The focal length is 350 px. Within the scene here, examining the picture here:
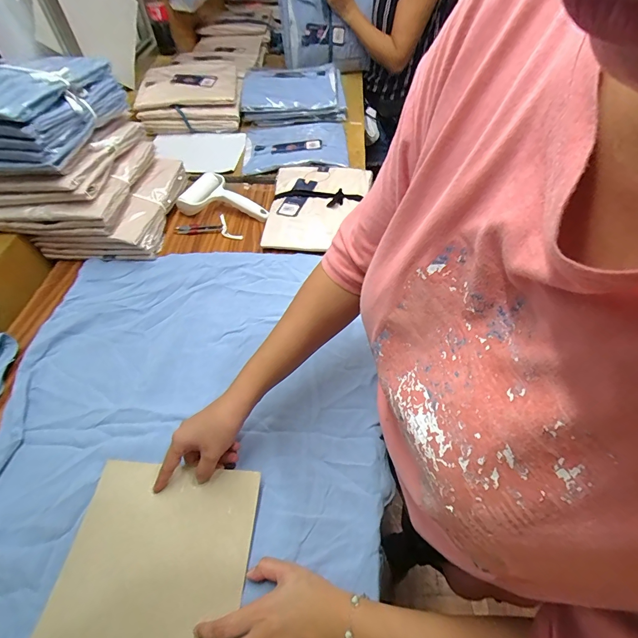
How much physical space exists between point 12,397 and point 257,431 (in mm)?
360

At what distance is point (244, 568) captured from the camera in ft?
1.261

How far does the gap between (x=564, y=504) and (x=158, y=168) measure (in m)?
0.861

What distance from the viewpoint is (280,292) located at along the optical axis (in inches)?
25.03

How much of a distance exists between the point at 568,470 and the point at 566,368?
45 mm

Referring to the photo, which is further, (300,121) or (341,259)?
(300,121)

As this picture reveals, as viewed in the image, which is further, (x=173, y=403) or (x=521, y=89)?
(x=173, y=403)

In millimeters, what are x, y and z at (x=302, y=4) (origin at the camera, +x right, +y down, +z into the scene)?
(-49, -950, 1073)

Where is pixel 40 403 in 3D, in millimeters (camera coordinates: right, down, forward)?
(-396, 120, 508)

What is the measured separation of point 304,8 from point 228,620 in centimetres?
143.7

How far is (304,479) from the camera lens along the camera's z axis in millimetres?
439

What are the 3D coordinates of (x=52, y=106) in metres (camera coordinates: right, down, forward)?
(-0.407, -0.325, 0.549)

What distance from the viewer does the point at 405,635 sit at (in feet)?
0.961

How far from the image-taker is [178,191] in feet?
2.527

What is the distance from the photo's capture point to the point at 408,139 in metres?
0.264

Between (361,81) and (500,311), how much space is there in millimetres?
1279

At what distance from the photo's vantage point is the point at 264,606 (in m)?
0.342

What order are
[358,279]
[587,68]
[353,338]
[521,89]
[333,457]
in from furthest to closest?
[353,338]
[333,457]
[358,279]
[521,89]
[587,68]

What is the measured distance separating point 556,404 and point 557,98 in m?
0.134

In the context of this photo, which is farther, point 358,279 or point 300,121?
point 300,121

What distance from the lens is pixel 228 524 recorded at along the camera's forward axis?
0.409 metres

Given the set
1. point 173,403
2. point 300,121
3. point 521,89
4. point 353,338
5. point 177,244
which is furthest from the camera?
point 300,121

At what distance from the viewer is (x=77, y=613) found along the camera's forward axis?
0.371 meters
